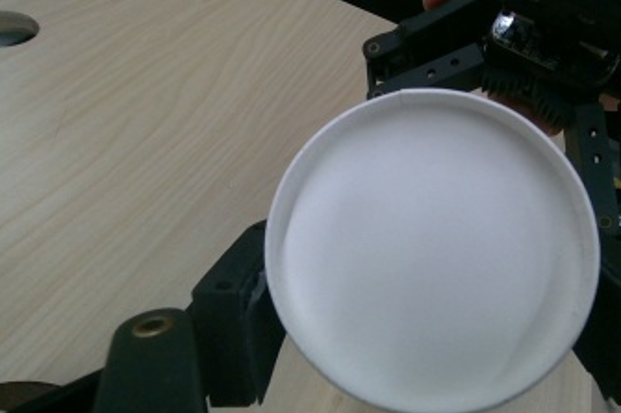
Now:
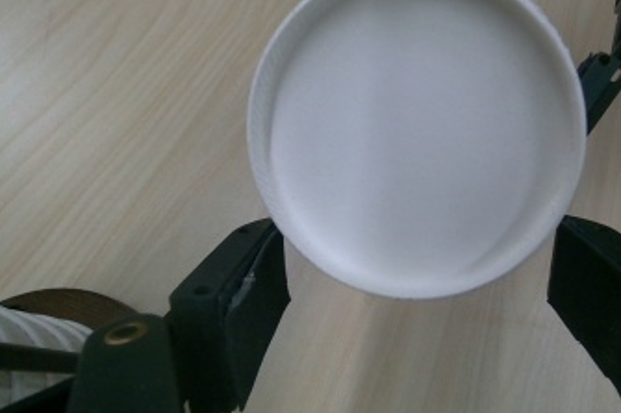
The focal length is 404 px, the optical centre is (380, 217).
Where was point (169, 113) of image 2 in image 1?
[162, 209]
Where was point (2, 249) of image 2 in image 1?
out of view
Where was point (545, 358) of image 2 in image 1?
out of view
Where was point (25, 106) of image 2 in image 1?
[23, 193]
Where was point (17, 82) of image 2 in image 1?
[20, 171]
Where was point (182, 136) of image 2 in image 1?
[172, 231]
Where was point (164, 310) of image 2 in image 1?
hidden
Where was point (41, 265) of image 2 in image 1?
[8, 355]
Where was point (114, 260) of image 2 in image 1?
[87, 351]
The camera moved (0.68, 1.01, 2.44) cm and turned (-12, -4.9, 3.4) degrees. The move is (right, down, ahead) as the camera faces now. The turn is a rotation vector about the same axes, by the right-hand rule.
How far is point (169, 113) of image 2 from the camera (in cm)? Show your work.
Same point in image 1: (162, 209)
Lens distortion: small
Without the rotation = (162, 209) rotated by (12, 4.9, -3.4) degrees = (198, 137)
Parallax in x = 198 - 169 = 29 px
Pixels from centre = 198 - 380 = -182 px
Depth = (focal length · move right - pixels from centre · move ahead) / parallax = (404 · 0.68 - (-182) · 2.44) / 29 = (274.72 - (-444.08)) / 29 = 718.8 / 29 = 24.8 cm
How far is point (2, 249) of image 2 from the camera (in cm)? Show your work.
Same point in image 1: out of view, so can't triangulate
Depth by eye ≈ 20.1 cm
